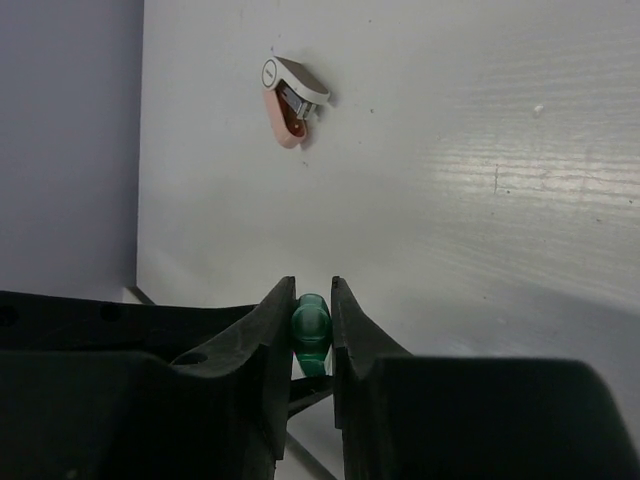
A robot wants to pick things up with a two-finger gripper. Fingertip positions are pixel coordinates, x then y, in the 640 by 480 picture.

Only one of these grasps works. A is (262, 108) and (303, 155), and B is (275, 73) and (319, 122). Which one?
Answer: B

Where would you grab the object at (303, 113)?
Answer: [[284, 159], [306, 48]]

